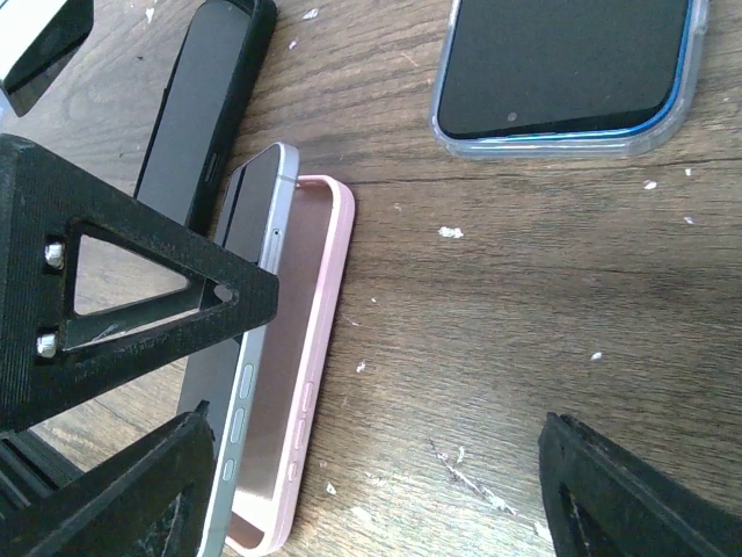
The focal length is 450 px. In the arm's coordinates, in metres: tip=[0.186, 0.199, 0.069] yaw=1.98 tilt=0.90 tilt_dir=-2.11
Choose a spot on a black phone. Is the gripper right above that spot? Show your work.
Black phone: pixel (225, 45)
Going straight down, the gripper lands at: (485, 427)
Offset right in the picture ≈ -0.130 m
Offset up in the picture ≈ 0.194 m
Picture right, in the arm's axes = (cos(yaw), sin(yaw)) = (cos(1.98), sin(1.98)) = (-0.398, 0.917)
Picture up, in the arm's axes = (-sin(yaw), cos(yaw)) = (-0.917, -0.398)
Move = offset right × picture right + offset up × picture up = -0.130 × (-0.398, 0.917) + 0.194 × (-0.917, -0.398) = (-0.126, -0.196) m
Goal = tip + move = (0.186, 0.199) + (-0.126, -0.196) = (0.060, 0.003) m
Length of the move = √((-0.126)² + (-0.196)²) = 0.233 m
Lined up (within 0.02 m)? 0.233 ≥ 0.02, so no
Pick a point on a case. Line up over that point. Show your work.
Case: pixel (586, 144)
Going straight down, the gripper lands at: (485, 427)
Offset right in the picture ≈ 0.039 m
Offset up in the picture ≈ 0.078 m
Picture right, in the arm's axes = (cos(yaw), sin(yaw)) = (cos(1.98), sin(1.98)) = (-0.398, 0.917)
Picture up, in the arm's axes = (-sin(yaw), cos(yaw)) = (-0.917, -0.398)
Move = offset right × picture right + offset up × picture up = 0.039 × (-0.398, 0.917) + 0.078 × (-0.917, -0.398) = (-0.087, 0.005) m
Goal = tip + move = (0.186, 0.199) + (-0.087, 0.005) = (0.099, 0.204) m
Length of the move = √((-0.087)² + 0.005²) = 0.087 m
Already lined up (within 0.02 m)? 0.087 ≥ 0.02, so no
